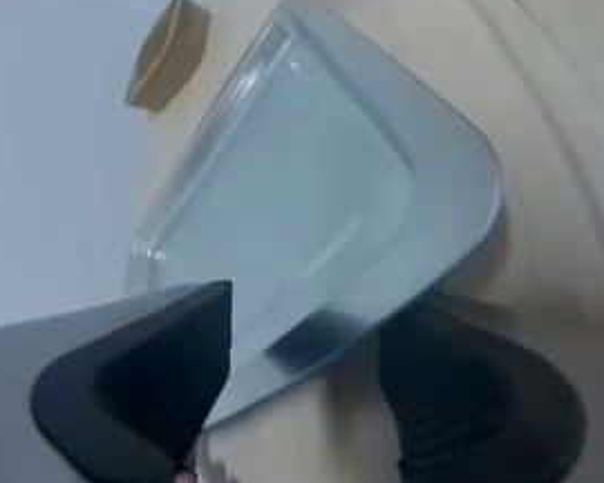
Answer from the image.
[INFO] pixel (101, 224) range from camera: 0.974 meters
[INFO] pixel (34, 251) observed depth: 0.845 meters
[INFO] depth reading for pixel (329, 99): 0.138 meters
[INFO] viewer distance to pixel (515, 124): 0.100 meters
[INFO] d(pixel (329, 99), pixel (551, 1)): 0.099 meters
[INFO] spatial distance pixel (515, 124) to pixel (486, 135): 0.011 meters
